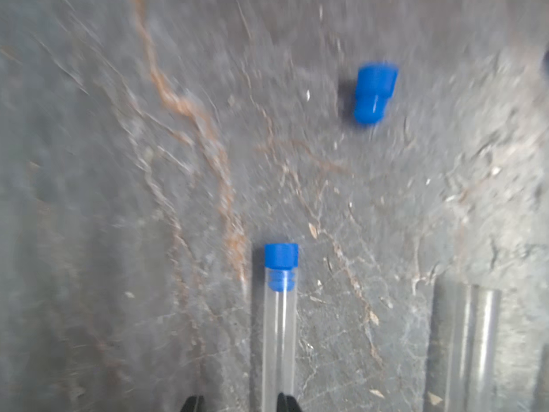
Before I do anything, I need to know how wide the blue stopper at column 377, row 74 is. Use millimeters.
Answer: around 15 mm
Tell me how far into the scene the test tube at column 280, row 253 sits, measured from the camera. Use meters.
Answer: around 0.137 m
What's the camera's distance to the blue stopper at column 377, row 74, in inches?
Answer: around 4.9 in
